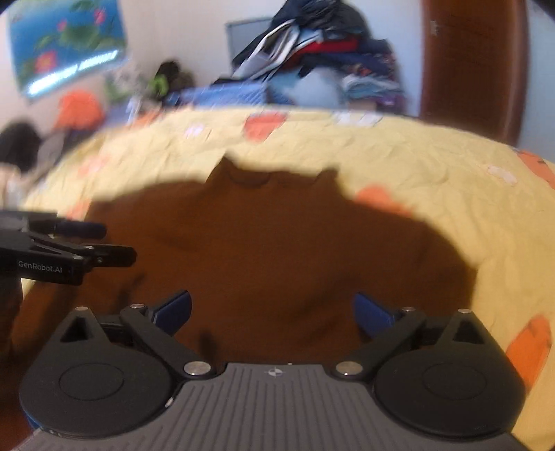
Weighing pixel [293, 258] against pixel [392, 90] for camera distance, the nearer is pixel [293, 258].
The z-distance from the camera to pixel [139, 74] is 185cm.
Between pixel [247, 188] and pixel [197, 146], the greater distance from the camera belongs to pixel [197, 146].
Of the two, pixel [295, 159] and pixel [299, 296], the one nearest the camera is pixel [299, 296].
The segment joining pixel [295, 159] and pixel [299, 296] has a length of 23cm.
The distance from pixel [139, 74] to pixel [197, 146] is 227cm.
